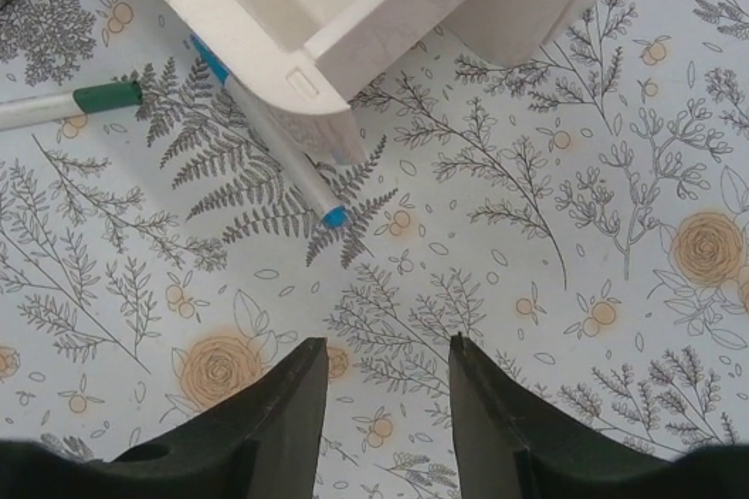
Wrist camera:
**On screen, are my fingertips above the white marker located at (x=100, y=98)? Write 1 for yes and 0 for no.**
0

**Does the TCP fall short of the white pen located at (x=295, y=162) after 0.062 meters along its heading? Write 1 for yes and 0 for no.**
1

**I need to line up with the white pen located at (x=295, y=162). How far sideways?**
left: 0.048 meters

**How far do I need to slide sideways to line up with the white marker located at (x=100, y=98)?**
left: 0.148 meters

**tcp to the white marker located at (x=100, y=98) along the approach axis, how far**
0.168 meters

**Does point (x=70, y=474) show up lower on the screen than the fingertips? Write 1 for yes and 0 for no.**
1

